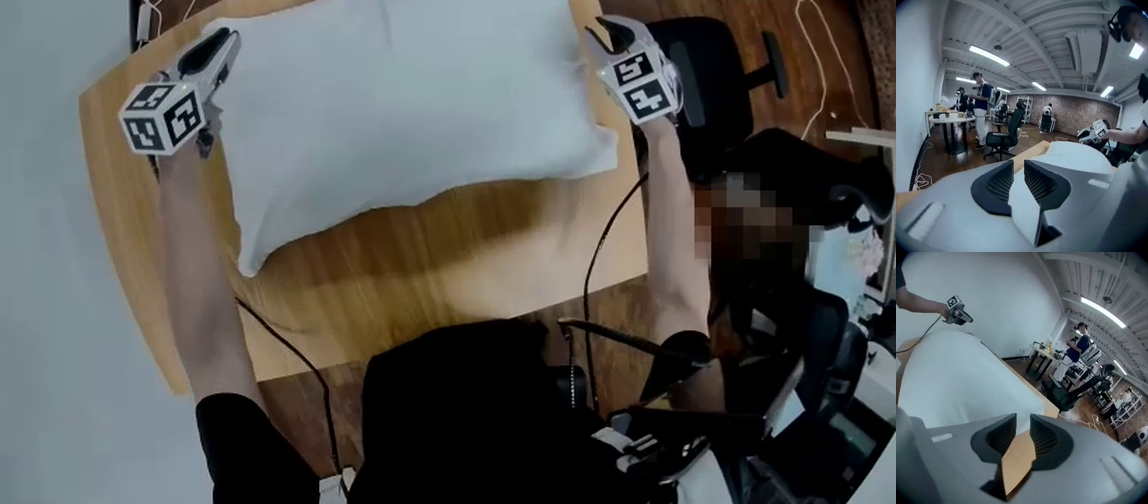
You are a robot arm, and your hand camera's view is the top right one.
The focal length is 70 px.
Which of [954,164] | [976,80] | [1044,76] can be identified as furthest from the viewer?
[1044,76]

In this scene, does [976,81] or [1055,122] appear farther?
[1055,122]

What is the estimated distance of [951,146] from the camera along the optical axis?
4.353 ft

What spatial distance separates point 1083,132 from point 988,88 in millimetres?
1654

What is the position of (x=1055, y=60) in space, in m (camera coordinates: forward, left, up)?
(2.007, -1.237, 2.336)

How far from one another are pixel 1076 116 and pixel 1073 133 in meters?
1.060

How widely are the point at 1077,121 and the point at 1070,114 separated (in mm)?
652

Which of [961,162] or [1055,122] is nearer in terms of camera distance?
[961,162]

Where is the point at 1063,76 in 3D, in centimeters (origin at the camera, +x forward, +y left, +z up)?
(298.8, -206.6, 240.9)

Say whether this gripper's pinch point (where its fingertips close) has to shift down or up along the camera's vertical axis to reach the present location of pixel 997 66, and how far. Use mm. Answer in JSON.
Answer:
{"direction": "up", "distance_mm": 2995}

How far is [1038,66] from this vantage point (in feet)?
8.908

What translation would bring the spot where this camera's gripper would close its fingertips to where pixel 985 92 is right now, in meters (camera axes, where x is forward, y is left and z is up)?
(1.214, 0.751, 0.728)

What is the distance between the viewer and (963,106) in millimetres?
2306

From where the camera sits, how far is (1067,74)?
268.2 centimetres

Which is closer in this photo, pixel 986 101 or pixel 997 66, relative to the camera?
pixel 986 101

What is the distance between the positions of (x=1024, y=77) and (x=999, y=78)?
1.699 metres

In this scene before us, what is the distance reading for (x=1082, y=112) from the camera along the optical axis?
3692 millimetres

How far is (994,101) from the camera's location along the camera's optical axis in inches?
61.31

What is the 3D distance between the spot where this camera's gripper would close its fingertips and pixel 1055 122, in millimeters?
5142

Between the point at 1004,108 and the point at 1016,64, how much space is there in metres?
2.283

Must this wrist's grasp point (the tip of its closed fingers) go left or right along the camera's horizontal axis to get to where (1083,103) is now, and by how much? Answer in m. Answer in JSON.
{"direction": "right", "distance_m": 3.634}

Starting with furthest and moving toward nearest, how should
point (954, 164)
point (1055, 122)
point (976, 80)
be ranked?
point (1055, 122)
point (976, 80)
point (954, 164)

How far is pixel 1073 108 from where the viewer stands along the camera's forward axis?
3969 millimetres

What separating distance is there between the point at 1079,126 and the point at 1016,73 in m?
4.591

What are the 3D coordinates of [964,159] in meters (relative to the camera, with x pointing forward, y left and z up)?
(1.125, 1.097, -0.646)

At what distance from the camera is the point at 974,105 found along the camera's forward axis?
139.5 cm

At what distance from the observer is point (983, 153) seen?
1.460 metres
